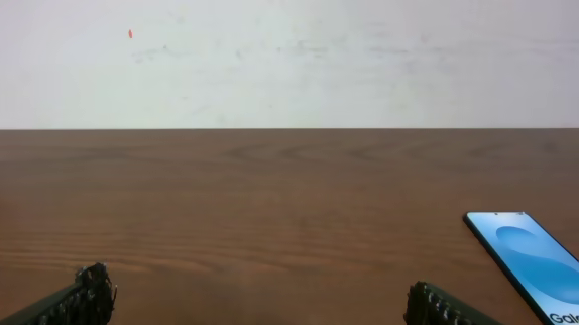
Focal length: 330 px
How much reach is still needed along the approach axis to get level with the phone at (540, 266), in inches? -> 6.9
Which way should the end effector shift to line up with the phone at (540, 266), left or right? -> right
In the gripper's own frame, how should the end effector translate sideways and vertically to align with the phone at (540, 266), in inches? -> right: 10.8; down: 5.5
